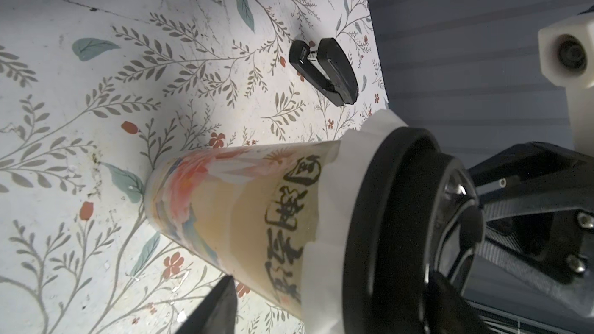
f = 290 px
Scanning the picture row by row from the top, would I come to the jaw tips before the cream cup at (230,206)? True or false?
false
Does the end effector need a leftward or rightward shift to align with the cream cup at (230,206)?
left
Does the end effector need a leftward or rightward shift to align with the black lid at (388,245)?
right
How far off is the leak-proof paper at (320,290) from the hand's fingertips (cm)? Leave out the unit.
1.3
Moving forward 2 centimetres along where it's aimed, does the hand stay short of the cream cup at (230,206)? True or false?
true
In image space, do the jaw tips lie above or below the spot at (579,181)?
below
